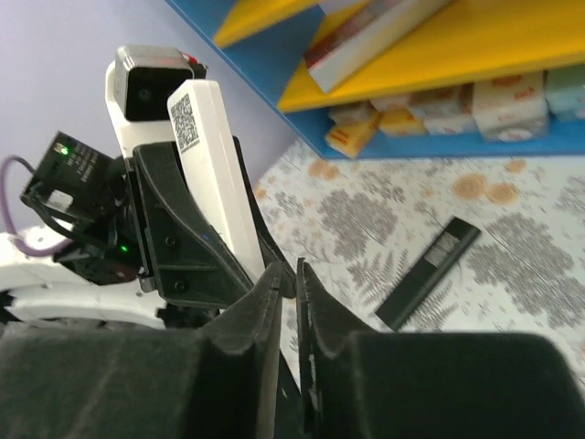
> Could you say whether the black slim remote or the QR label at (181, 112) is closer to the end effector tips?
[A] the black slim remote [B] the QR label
B
